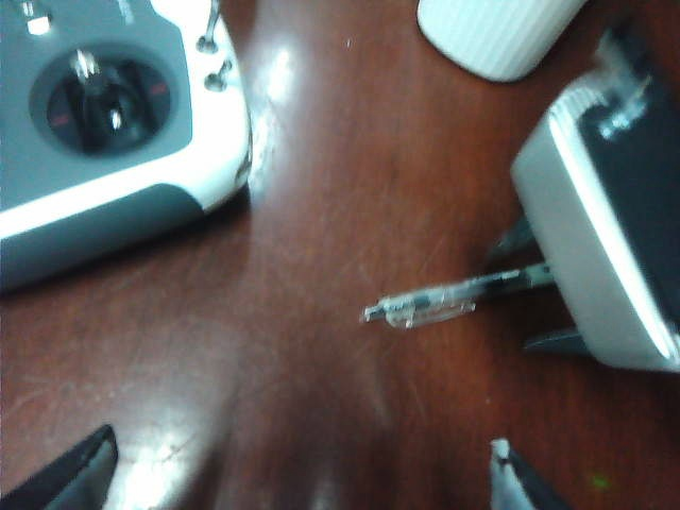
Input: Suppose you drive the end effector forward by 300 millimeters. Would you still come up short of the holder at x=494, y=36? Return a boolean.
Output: false
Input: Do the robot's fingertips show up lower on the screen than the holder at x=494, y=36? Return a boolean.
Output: true
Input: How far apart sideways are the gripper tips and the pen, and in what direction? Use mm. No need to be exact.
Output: 46 to the right
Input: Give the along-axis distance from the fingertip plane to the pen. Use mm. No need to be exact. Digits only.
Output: 132
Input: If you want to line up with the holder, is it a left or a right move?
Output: right
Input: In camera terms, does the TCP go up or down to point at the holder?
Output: up
